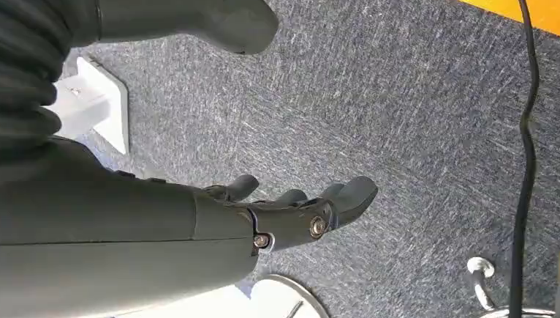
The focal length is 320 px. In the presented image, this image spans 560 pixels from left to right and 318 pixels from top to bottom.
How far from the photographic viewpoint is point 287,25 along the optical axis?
718mm

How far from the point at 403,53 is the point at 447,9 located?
0.099m

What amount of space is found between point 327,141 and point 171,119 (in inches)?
24.21

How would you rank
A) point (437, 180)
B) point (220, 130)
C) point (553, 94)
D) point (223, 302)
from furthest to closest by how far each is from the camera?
point (223, 302), point (220, 130), point (437, 180), point (553, 94)

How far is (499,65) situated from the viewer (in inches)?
20.19

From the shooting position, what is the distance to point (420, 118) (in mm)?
623

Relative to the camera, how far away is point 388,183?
0.721m

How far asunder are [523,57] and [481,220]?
0.320m

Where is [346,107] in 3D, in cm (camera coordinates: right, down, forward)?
(15.1, -11.6, 71.0)

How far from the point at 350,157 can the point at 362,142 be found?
5.5 centimetres

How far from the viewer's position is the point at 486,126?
558 mm

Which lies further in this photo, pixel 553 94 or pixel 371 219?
pixel 371 219

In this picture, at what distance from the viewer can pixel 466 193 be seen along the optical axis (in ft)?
2.049

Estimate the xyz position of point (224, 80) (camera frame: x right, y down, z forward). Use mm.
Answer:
(-155, -222, 897)

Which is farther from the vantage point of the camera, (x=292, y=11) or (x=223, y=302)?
(x=223, y=302)

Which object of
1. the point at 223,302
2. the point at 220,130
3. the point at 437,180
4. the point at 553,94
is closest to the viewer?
the point at 553,94

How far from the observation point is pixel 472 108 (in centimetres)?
56.1

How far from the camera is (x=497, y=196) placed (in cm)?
59.2

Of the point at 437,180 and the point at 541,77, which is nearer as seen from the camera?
the point at 541,77

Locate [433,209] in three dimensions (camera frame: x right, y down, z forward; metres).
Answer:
(0.336, 0.110, 0.681)

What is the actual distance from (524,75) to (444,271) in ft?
1.503

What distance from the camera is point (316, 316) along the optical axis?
3.391 ft

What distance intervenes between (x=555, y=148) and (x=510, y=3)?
0.814ft
